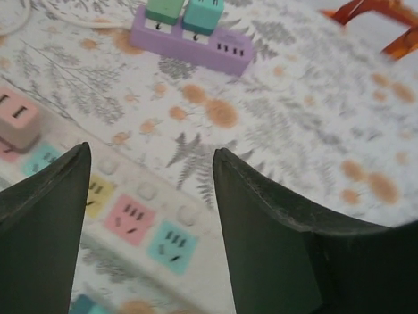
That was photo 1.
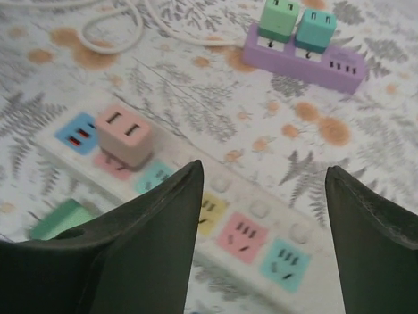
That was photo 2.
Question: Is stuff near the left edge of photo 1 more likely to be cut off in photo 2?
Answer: no

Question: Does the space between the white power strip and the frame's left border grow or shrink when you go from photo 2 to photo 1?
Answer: shrink

